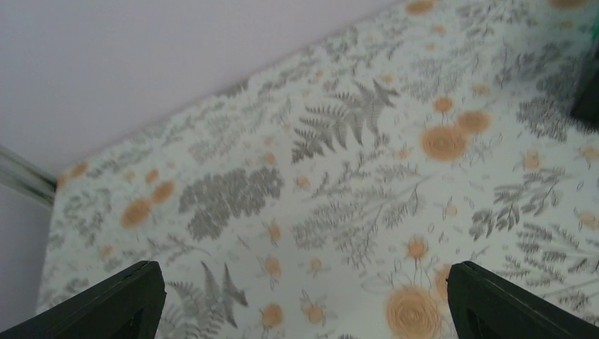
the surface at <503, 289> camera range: 7.1 cm.
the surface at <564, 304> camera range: 21.5 cm.
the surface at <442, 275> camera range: 24.6 cm.
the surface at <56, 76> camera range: 37.8 cm.
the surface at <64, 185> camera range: 44.1 cm.
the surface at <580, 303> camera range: 21.3 cm.
